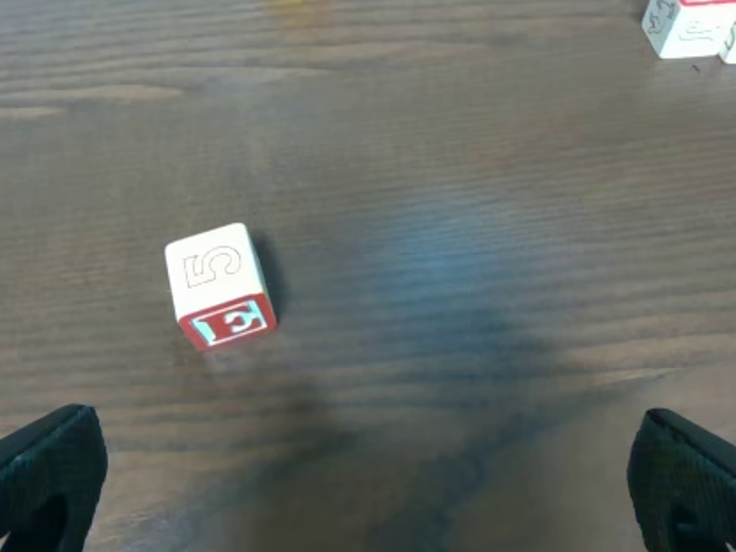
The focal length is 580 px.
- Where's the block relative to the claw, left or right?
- Right
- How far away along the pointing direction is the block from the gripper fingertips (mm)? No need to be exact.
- 213 millimeters
